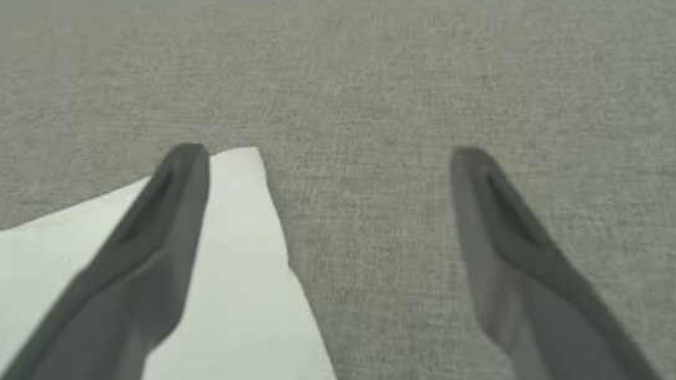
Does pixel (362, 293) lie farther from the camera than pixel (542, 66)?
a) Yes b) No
b

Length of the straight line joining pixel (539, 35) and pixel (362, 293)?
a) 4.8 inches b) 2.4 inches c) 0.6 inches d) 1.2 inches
a

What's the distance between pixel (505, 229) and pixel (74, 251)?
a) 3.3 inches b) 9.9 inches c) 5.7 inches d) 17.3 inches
c

